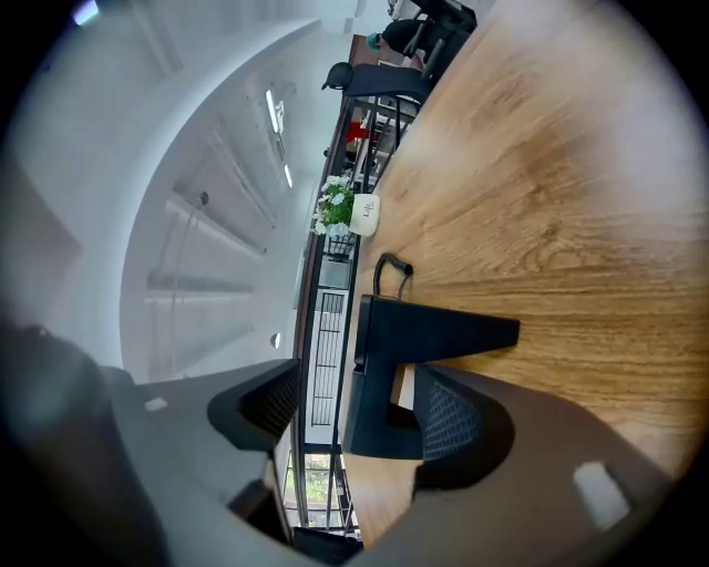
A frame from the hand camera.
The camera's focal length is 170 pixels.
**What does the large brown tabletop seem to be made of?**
It seems to be made of wood or a wood-look laminate.

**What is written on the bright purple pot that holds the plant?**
The pot is white, not purple.

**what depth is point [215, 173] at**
Somewhere near 205 cm.

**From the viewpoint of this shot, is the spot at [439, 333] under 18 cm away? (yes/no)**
yes

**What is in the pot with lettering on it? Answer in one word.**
Plant

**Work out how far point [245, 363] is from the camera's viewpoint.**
Maybe 392 cm.

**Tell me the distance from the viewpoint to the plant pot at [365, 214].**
Roughly 44 cm.

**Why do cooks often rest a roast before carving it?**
So it keeps more of its juices.

